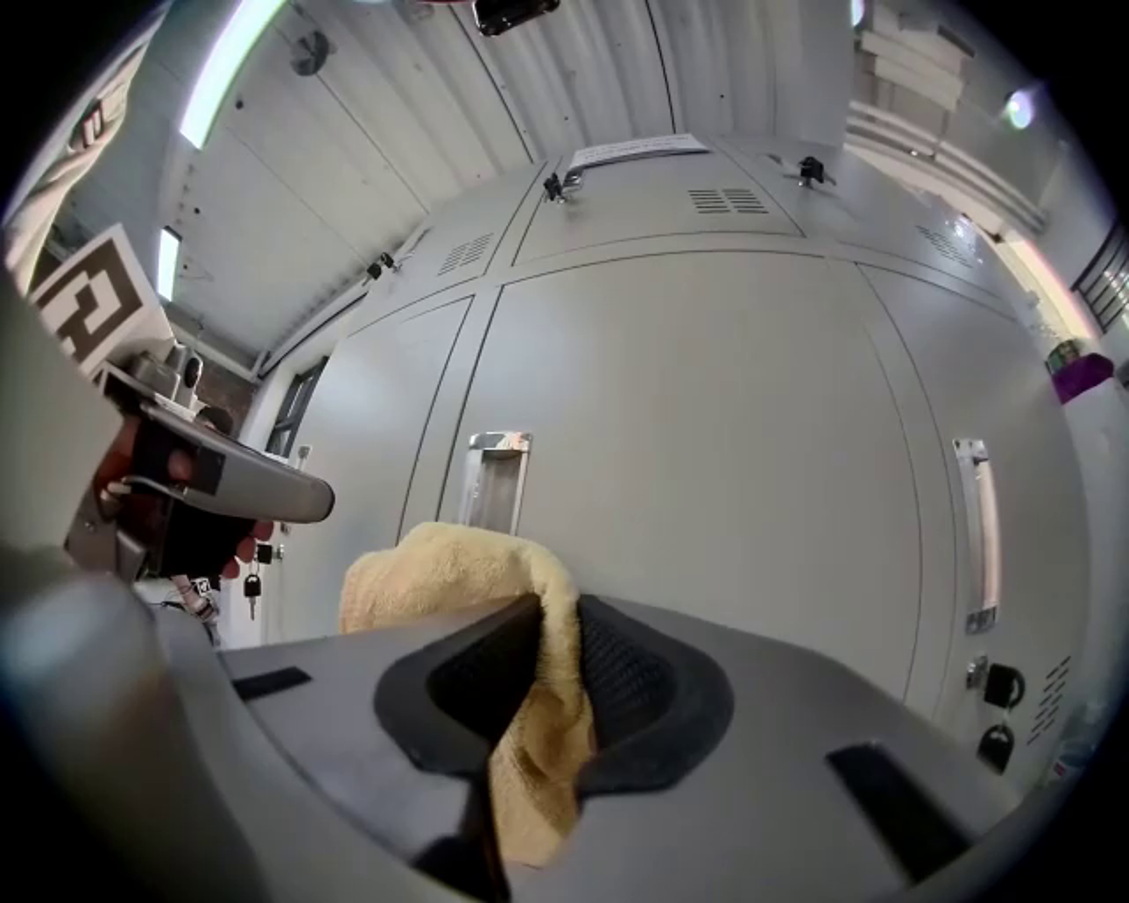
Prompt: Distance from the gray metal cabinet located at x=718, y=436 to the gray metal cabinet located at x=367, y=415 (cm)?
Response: 27.2

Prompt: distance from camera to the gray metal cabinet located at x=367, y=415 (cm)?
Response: 21.1

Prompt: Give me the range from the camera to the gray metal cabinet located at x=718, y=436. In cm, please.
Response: 11.2

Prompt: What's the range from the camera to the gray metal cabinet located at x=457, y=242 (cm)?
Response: 28.9

